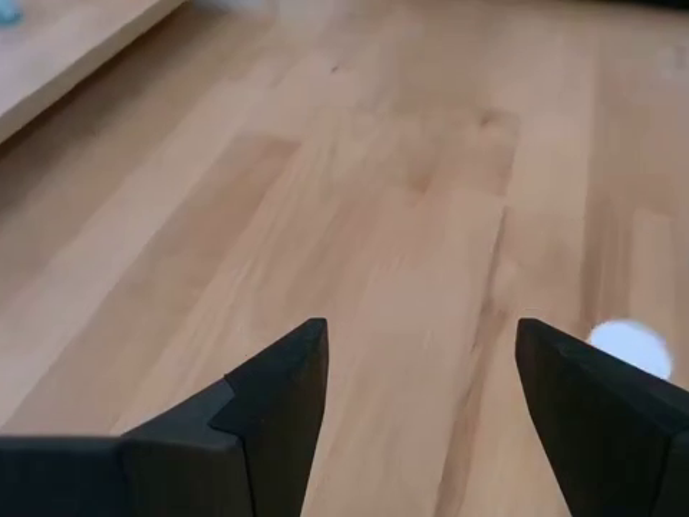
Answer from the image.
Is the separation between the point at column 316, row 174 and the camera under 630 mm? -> yes
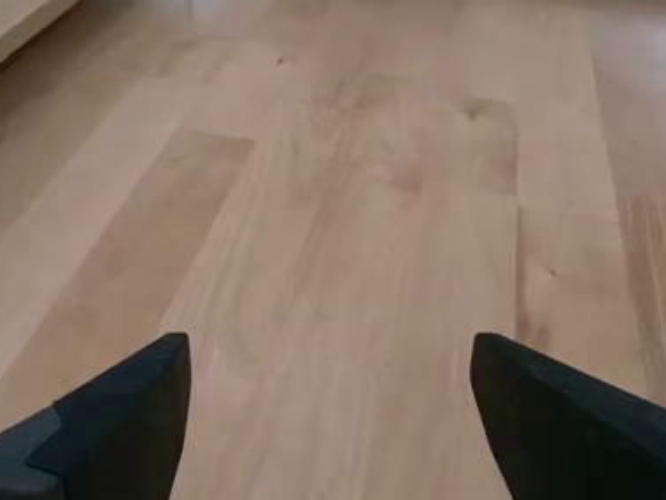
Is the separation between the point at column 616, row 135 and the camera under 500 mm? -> yes
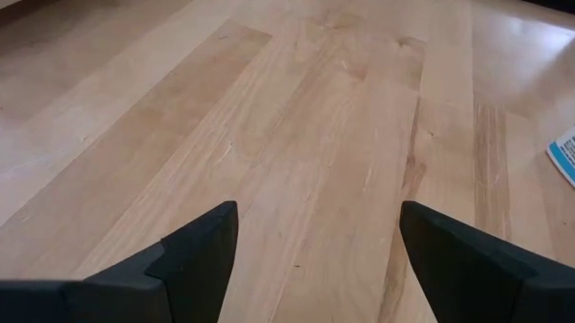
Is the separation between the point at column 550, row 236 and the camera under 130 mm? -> no
